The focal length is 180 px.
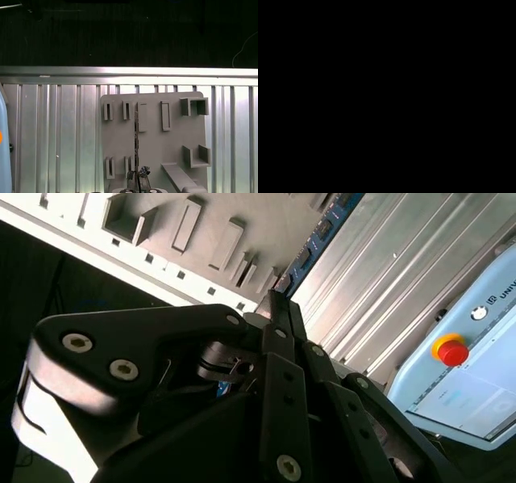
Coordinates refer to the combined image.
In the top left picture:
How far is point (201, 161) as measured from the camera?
34.1cm

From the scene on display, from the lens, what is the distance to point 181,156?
36.3 cm

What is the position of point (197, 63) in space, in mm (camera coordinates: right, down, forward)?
(437, -210, 1188)

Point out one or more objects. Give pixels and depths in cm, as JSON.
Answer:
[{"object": "ribbed aluminium bench", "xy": [61, 127], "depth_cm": 36.5}]

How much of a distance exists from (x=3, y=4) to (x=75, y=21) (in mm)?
475

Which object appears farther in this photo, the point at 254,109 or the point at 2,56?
the point at 2,56

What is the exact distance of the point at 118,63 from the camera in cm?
115.9

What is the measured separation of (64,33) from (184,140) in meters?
1.065

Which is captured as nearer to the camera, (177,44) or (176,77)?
(176,77)

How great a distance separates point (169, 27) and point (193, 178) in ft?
3.414

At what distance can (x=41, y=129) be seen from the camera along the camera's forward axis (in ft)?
1.190

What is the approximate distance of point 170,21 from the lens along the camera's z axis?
3.934ft

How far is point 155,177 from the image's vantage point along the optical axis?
1.186 ft

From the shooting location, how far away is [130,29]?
1181 mm

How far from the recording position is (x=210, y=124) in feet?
1.240

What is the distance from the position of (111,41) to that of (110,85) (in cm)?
85.9

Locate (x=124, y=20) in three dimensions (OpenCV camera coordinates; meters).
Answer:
(-0.025, -0.488, 1.185)

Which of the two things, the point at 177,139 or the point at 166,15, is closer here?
the point at 177,139
